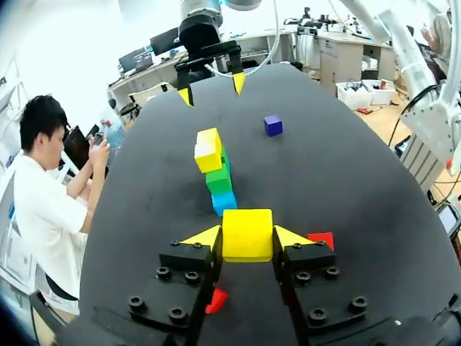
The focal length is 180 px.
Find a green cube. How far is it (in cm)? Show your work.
Location: (218, 179)
Opposite edges: (206, 183), (230, 177)
Size in the image = √((230 − 206)² + (183 − 177)²) = 25 px
Physical size ≈ 3.3 cm
Depth = focal length × physical size ÷ size in the image = 180 × 3.3 ÷ 25 = 23.8 cm
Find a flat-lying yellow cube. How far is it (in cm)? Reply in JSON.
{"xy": [247, 228], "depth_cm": 10.5}
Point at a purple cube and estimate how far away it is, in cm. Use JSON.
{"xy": [273, 122], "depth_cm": 35.4}
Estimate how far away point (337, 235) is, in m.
0.204
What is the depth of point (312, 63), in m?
2.121
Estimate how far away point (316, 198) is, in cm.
25.3
